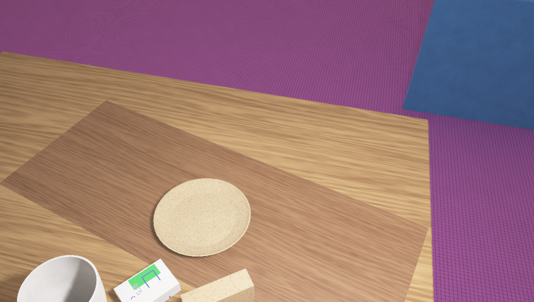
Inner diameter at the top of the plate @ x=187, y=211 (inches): 6
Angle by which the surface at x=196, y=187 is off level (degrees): 23
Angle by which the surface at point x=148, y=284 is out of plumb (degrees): 90
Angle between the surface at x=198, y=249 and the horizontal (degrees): 21
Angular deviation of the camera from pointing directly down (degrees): 45
